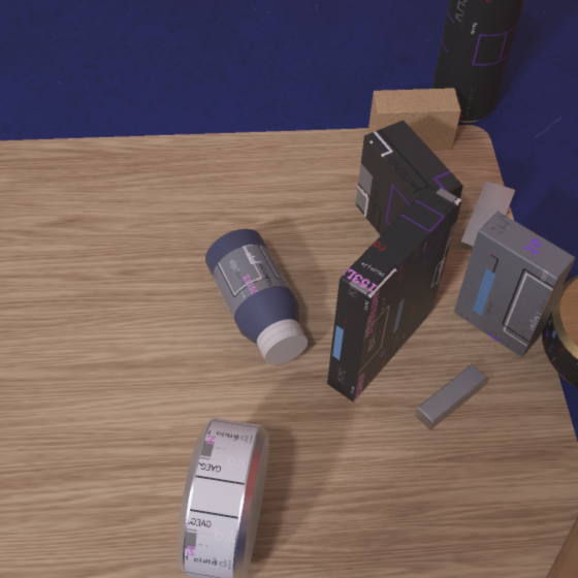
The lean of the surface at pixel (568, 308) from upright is 90°.
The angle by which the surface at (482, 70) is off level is 90°.
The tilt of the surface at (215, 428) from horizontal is 35°.
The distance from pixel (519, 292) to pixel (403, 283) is 3 inches.
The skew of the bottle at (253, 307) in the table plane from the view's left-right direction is 66°.
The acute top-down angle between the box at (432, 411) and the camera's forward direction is 48°.
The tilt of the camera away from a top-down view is 36°.
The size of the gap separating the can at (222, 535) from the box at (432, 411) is 4 inches.
